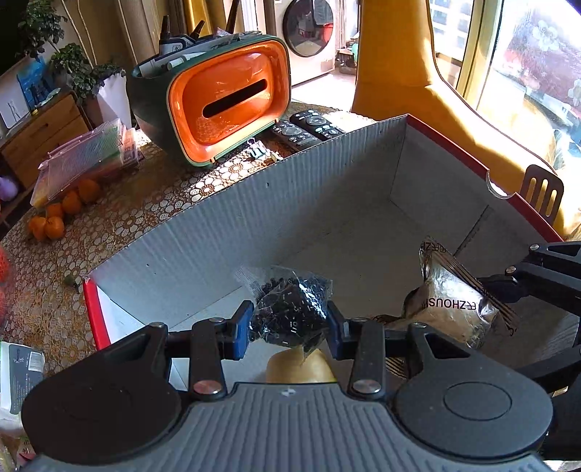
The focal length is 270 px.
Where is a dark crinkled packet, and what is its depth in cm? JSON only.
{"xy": [289, 315], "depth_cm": 13.1}
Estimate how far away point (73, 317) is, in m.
0.23
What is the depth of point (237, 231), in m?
0.19
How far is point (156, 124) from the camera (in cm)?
27.4
